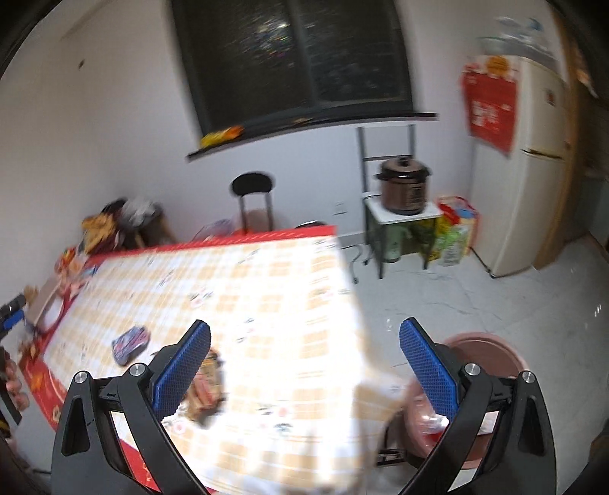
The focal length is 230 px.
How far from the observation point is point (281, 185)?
1.423m

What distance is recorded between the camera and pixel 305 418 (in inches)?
10.43

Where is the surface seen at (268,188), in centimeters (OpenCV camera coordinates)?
(-17.0, -31.6, 110.9)

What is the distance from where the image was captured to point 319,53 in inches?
40.17

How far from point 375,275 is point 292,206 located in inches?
27.73

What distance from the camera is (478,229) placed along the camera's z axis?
1.284 meters

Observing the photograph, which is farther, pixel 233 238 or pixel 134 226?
pixel 134 226

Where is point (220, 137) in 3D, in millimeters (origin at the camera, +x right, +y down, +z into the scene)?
(-482, -677, 1188)

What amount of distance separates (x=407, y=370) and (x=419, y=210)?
2.662ft

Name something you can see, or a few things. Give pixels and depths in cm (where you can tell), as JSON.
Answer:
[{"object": "cooker", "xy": [405, 187], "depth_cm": 103.5}, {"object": "fridge", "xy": [533, 171]}, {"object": "pink bin", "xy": [491, 366]}]

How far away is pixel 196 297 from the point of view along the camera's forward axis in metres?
0.527

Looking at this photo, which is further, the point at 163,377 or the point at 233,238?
the point at 233,238

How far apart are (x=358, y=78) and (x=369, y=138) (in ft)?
1.372

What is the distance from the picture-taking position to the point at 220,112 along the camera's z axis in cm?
120.3

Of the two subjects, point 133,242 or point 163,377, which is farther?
point 133,242

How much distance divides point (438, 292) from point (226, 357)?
1.273 meters

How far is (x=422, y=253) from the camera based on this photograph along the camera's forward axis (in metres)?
1.444

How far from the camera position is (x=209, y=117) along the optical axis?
1.212m
